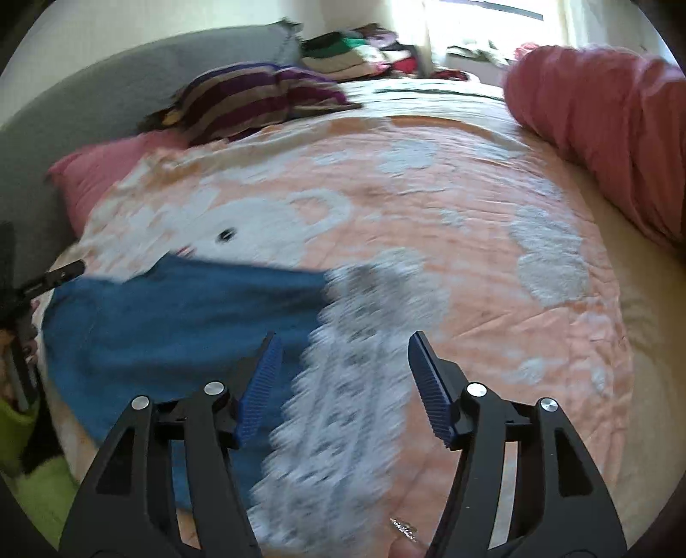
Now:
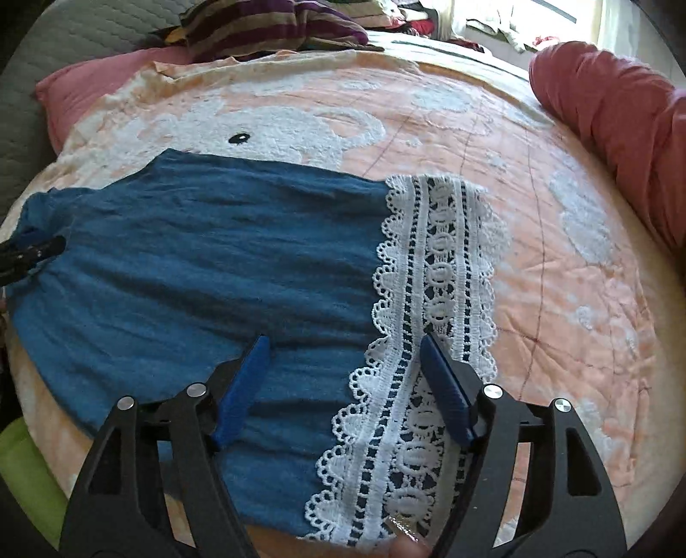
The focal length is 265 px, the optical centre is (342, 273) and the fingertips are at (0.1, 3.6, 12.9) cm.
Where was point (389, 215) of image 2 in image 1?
[326, 304]
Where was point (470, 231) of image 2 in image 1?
[392, 310]
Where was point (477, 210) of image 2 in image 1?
[400, 291]
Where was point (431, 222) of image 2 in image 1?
[359, 306]
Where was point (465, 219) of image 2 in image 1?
[387, 300]
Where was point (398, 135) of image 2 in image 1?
[360, 211]
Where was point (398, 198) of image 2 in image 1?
[331, 291]
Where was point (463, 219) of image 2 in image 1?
[385, 300]
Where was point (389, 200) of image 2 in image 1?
[324, 293]
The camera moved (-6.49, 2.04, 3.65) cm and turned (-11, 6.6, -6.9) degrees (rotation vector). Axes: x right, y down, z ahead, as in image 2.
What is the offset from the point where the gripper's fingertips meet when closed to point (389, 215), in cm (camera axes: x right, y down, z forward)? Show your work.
In image 1: (326, 304)
Lens distortion: small
Without the rotation = (326, 304) rotated by (11, -6.6, 6.9) degrees = (295, 249)
Parallax in x = 295 - 389 = -94 px
Pixels from centre = 295 - 342 = -47 px
Depth = (focal length · move right - pixels from centre · move ahead) / parallax = (265 · (-6.49) - (-47) · 3.65) / (-94) = (-1719.85 - (-171.55)) / (-94) = -1548.3 / (-94) = 16.5 cm
Right of the camera = (x - centre x) · depth / focal length = (389 - 342) · 16.5 / 265 = 2.9 cm
Down from the camera = (y - centre y) · depth / focal length = (215 - 273) · 16.5 / 265 = -3.6 cm
From the fingertips = (right, down, depth) - fingertips = (2.9, -3.6, 16.5) - (0.1, 3.6, 12.9) = (2.8, -7.2, 3.6) cm
Would the fingertips close on that exact spot? no
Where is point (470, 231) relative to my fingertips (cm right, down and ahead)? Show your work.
In image 1: (392, 310)
Lens distortion: too large to triangulate
Depth by eye ≈ 14.0 cm
Right of the camera ≈ 7.5 cm
Down from the camera ≈ -2.5 cm
From the fingertips = (right, down, depth) - fingertips = (7.5, -2.5, 14.0) - (0.1, 3.6, 12.9) = (7.4, -6.1, 1.1) cm
Would the fingertips close on that exact spot? no
